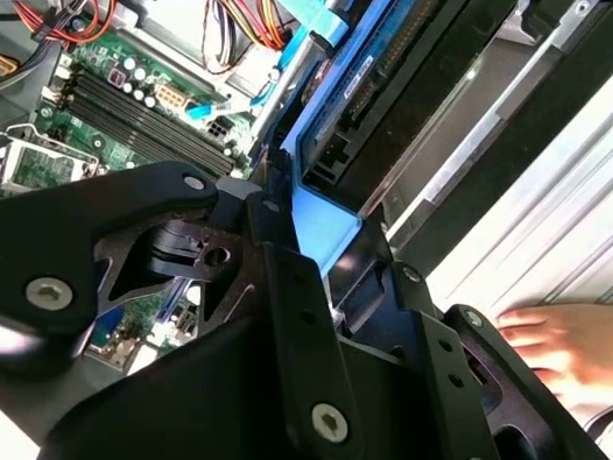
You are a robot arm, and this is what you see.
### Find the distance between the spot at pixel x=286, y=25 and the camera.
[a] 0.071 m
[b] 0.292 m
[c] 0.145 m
b

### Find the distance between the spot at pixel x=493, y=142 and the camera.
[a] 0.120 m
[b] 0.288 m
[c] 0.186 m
c

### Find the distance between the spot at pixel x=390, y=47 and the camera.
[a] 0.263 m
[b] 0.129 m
b

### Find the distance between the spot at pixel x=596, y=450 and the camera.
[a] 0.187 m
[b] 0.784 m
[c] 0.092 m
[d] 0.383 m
c

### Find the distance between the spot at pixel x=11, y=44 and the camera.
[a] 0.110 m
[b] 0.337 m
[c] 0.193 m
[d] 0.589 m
b

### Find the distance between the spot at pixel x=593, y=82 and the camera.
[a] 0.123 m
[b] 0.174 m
b

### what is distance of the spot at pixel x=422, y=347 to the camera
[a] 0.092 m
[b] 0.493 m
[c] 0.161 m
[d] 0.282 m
a

